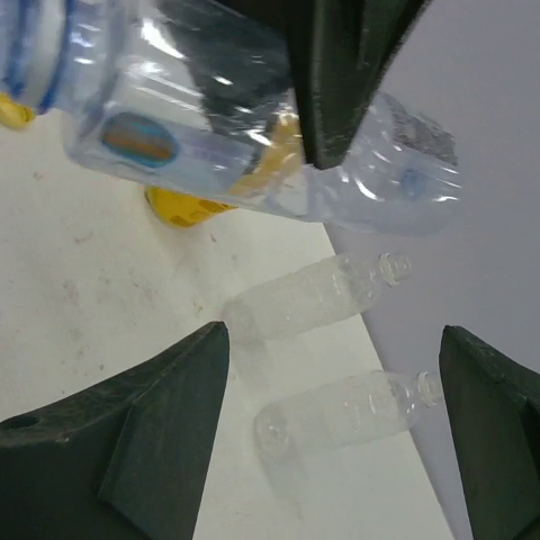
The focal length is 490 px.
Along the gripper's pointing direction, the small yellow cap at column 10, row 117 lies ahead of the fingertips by 10.4 inches.
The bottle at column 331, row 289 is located 12.6 inches from the end effector's fingertips.
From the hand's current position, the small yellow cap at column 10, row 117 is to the left.
